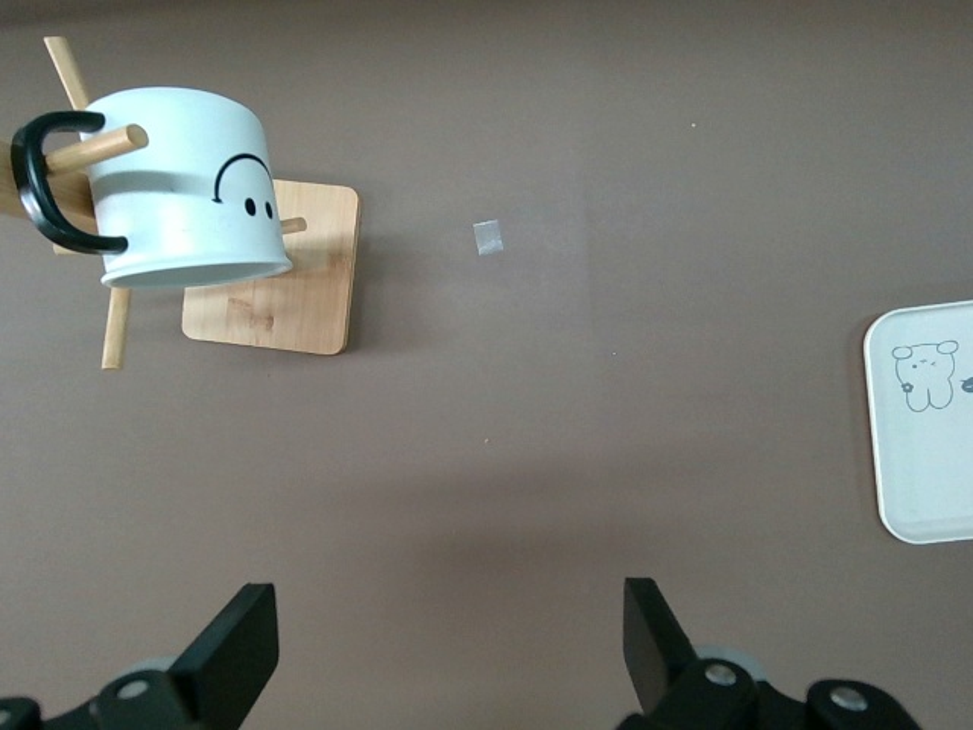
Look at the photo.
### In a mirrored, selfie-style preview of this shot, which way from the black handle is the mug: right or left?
left

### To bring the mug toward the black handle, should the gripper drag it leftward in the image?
yes

